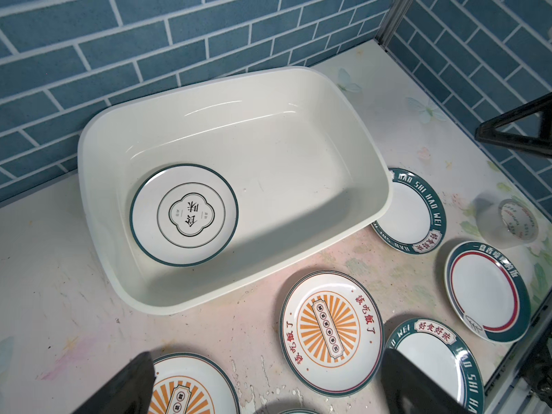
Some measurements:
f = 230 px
Estimate how far from the lens pixel (133, 45) is. (Unit: m)
Answer:
0.352
In the actual world, pixel (425, 119) is how far from pixel (291, 21) (m)?
Answer:
0.401
Depth check: which is nearer the camera, pixel (233, 264) or pixel (373, 98)?
Answer:
pixel (233, 264)
